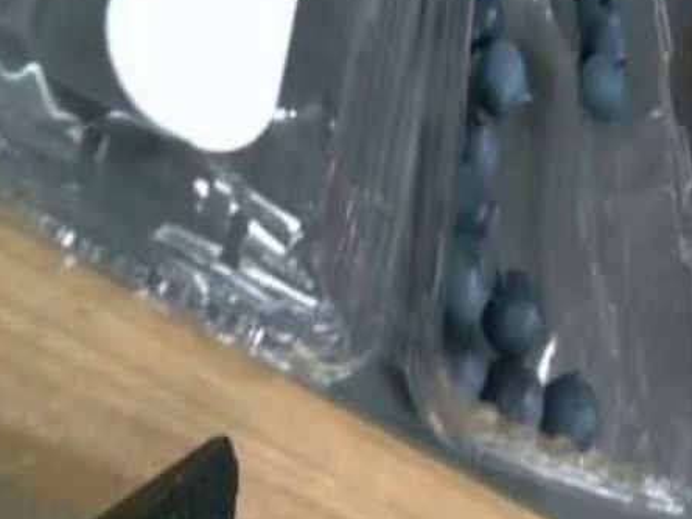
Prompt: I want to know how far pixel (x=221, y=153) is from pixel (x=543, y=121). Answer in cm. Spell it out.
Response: fifteen centimetres

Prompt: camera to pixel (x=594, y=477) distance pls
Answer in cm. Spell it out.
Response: nineteen centimetres

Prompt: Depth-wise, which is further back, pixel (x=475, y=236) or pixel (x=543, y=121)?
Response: pixel (x=543, y=121)

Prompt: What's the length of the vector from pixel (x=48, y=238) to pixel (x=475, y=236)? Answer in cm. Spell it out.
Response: eleven centimetres

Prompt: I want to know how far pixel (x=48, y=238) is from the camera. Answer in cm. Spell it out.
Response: sixteen centimetres

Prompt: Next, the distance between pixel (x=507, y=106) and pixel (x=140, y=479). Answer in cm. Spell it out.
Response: fifteen centimetres

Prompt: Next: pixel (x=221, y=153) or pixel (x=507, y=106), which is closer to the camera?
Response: pixel (x=221, y=153)

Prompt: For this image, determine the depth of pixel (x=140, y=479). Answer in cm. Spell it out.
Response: fifteen centimetres

